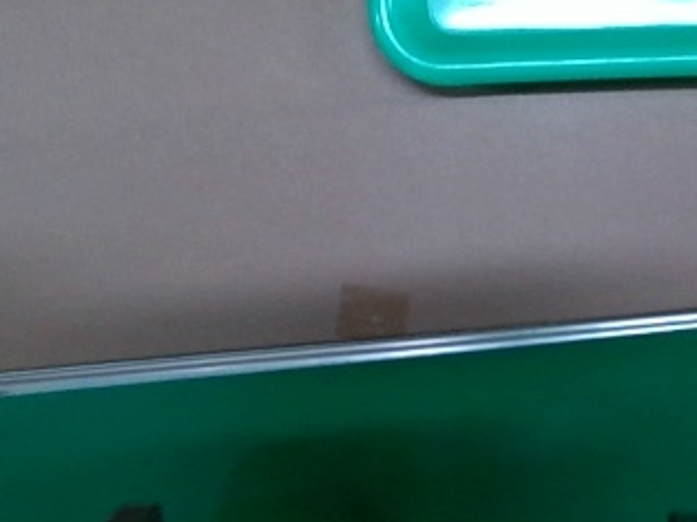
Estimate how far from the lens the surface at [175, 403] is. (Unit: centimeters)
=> 31.1 cm
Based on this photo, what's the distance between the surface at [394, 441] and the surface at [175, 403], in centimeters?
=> 7.7 cm
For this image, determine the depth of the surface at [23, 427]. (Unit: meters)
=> 0.323 m
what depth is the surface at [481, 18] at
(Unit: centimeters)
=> 34.1 cm
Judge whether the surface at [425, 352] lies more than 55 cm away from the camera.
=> No
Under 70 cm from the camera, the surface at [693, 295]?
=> Yes
